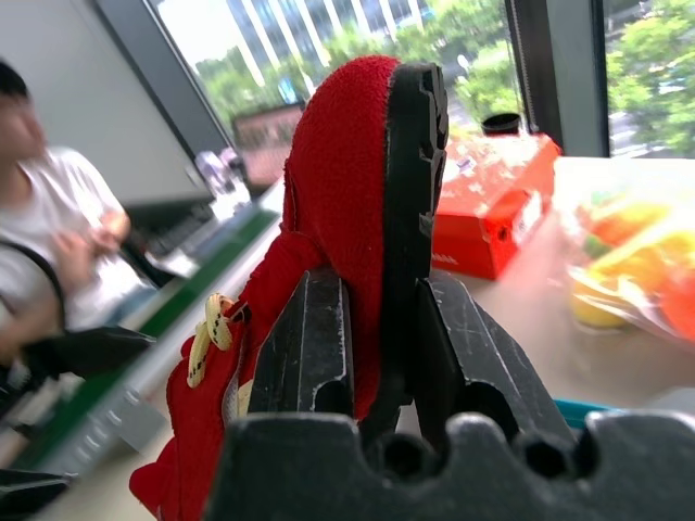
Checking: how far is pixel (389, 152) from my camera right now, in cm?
7.9cm
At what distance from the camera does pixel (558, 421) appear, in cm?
6.2cm
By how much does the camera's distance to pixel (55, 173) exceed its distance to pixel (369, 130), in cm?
87.7cm
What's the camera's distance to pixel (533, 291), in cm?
42.4cm
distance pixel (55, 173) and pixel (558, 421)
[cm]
114.8cm
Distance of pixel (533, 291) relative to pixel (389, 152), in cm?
39.3cm
